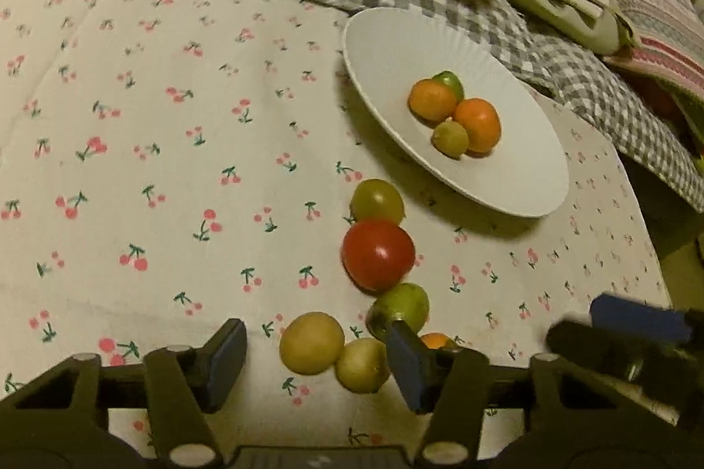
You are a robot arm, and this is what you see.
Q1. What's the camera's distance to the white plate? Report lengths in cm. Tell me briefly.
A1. Approximately 30.8 cm.

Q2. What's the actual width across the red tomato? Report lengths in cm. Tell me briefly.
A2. Something like 3.7 cm.

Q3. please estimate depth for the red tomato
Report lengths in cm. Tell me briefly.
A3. Estimated at 21.1 cm.

